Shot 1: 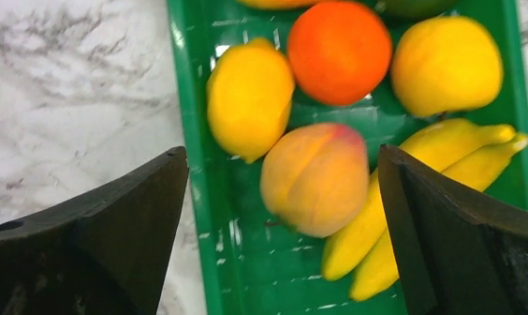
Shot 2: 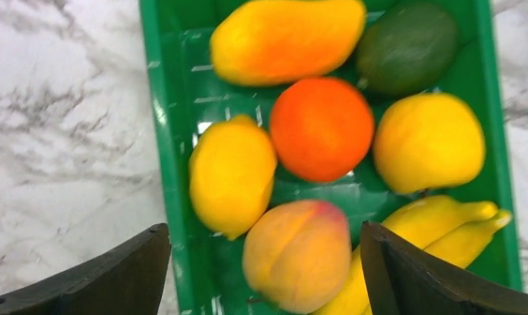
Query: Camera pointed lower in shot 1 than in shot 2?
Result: Yes.
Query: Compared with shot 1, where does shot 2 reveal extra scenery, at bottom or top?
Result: Top.
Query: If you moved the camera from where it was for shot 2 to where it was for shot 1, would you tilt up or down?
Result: Down.
